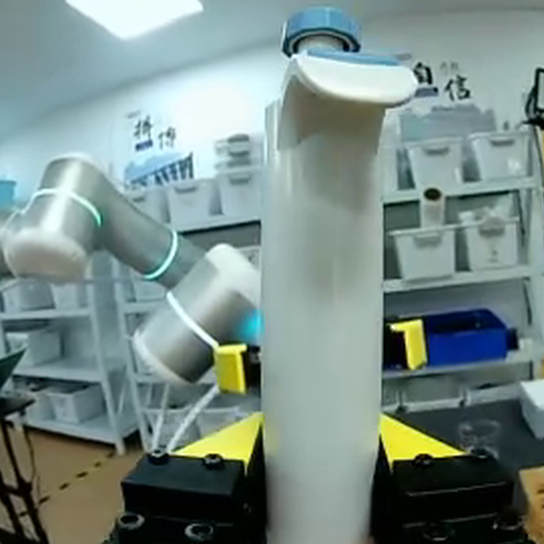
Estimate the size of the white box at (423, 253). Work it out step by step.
Physical size ≈ 26.0 cm
Endpoints: (398, 256), (454, 250)
Apparent size = √((454 − 398)² + (256 − 250)²) = 56 px
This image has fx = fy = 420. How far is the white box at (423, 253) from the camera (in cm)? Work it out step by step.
Depth = focal length × physical size / apparent size = 420 × 26.0 / 56 = 195.0 cm
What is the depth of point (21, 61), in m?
2.092
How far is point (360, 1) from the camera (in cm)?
223.1
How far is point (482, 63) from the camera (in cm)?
234.6
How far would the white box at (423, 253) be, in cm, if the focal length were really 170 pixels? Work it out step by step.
Depth = focal length × physical size / apparent size = 170 × 26.0 / 56 = 78.9 cm
